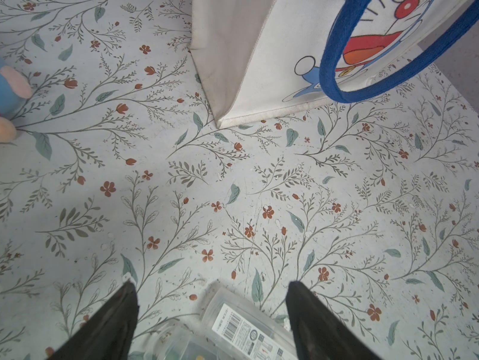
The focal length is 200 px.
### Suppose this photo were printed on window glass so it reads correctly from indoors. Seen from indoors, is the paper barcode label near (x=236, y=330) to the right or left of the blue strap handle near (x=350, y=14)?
Left

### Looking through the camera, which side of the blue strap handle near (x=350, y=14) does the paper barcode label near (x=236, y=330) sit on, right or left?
Left

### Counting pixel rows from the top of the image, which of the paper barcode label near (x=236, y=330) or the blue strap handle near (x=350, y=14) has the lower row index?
The blue strap handle

